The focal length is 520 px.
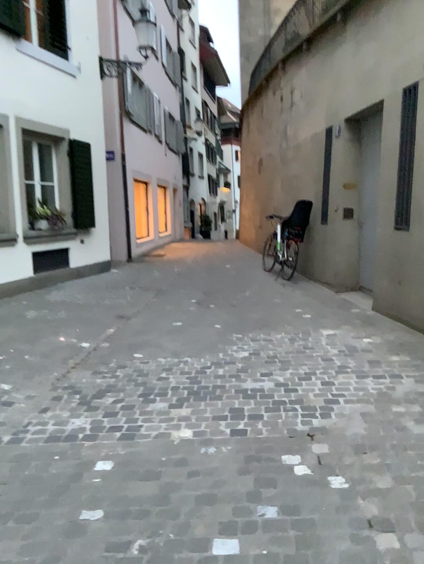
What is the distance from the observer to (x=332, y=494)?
232 centimetres

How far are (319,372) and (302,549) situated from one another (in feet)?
6.84

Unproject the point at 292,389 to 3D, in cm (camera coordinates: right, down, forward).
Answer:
(57, 75, 366)

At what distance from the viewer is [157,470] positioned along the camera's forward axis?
104 inches

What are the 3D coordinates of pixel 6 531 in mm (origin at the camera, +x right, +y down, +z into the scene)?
(-857, 1047, 2210)

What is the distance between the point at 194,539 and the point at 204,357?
7.95 feet

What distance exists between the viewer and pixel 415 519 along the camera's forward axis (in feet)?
6.95

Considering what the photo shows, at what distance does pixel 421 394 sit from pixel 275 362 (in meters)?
1.19

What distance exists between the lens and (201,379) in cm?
397

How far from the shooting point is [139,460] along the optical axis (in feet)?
9.01

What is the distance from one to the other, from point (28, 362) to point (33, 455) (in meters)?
1.76

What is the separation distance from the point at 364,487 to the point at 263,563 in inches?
26.6

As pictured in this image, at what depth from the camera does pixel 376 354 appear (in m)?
4.34

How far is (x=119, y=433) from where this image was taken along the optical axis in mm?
3093

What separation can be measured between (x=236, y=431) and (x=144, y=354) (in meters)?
1.75

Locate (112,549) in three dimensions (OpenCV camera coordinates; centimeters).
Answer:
(-39, 105, 207)

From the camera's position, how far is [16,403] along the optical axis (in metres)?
3.67

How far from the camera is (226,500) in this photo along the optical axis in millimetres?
2330
